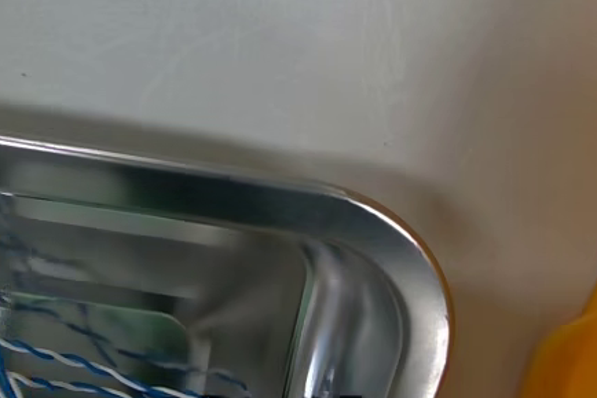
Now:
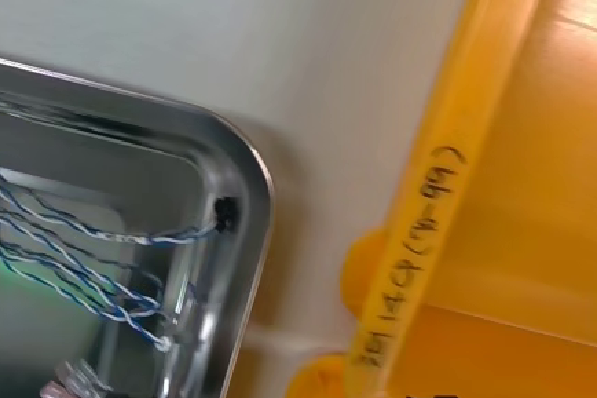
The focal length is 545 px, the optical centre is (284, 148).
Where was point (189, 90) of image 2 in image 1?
[278, 130]
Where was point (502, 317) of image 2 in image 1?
out of view
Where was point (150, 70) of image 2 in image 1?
[212, 104]
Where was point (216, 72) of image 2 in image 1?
[322, 98]
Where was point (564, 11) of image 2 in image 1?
out of view
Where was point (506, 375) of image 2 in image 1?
out of view
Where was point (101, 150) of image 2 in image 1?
[144, 234]
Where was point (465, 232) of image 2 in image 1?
out of view
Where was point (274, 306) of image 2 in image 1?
out of view
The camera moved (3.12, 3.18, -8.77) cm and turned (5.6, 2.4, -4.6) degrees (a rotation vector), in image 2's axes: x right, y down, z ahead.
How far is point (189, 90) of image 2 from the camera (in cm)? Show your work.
In image 1: (278, 130)
Lens distortion: small
Corrected for the turn = (278, 130) rotated by (-5.6, -2.4, 4.6) degrees = (254, 182)
Disparity in y = 182 - 90 = 92 px
Pixels from centre = 182 - 148 = 34 px
Depth = (focal length · move down - pixels from centre · move ahead) / disparity = (545 · 3.18 - 34 · (-8.77)) / 92 = (1733.1 - (-298.18)) / 92 = 2031.28 / 92 = 22.1 cm
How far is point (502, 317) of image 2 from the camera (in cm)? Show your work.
In image 1: out of view, so can't triangulate
Estimated depth ≈ 24.8 cm
